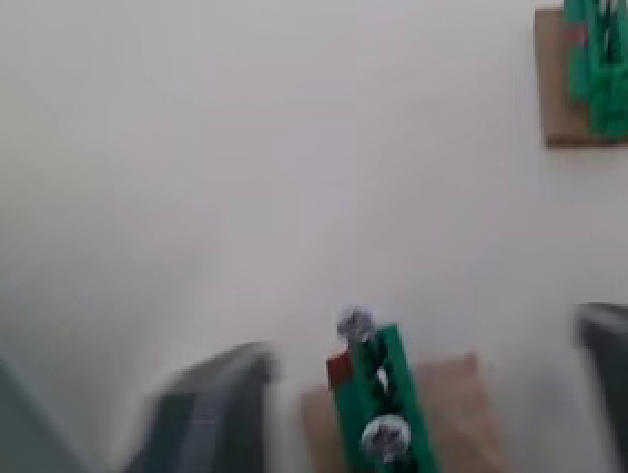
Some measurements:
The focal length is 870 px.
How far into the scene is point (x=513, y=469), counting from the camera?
12.5 centimeters
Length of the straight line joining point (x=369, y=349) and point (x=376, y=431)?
1.7 centimeters
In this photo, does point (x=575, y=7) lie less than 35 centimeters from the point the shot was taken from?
Yep
